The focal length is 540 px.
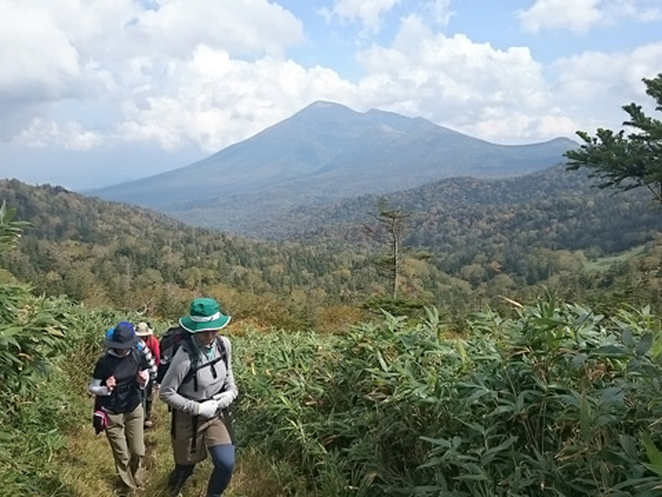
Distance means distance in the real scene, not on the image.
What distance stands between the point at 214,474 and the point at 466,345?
7.00 ft

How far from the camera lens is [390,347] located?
4.85 metres

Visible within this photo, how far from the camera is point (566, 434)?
122 inches

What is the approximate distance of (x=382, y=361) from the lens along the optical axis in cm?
444

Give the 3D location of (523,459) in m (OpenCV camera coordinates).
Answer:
(1.07, 1.18, 3.04)

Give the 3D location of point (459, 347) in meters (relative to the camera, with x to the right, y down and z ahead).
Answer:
(0.94, 0.72, 3.96)

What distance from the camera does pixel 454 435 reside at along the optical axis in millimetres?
3551

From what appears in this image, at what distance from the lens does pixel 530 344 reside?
3418 millimetres

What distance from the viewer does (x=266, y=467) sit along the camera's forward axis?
16.7 ft

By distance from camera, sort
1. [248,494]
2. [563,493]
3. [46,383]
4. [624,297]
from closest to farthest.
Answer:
1. [563,493]
2. [248,494]
3. [46,383]
4. [624,297]

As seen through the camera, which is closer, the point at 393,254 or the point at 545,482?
the point at 545,482

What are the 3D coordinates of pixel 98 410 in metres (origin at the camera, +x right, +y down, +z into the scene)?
(-2.05, 1.43, 4.77)

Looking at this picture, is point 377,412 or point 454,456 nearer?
point 454,456

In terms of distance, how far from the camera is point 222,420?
4072 mm

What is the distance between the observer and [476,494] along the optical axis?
294 centimetres

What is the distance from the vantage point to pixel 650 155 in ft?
28.2

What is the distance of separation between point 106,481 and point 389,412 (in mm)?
2787

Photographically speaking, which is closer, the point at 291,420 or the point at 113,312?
the point at 291,420

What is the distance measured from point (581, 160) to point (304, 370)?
6203 millimetres

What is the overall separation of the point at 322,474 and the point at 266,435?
5.19 feet

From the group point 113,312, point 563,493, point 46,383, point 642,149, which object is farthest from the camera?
point 113,312

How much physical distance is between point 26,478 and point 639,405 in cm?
389

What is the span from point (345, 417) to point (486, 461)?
6.83ft
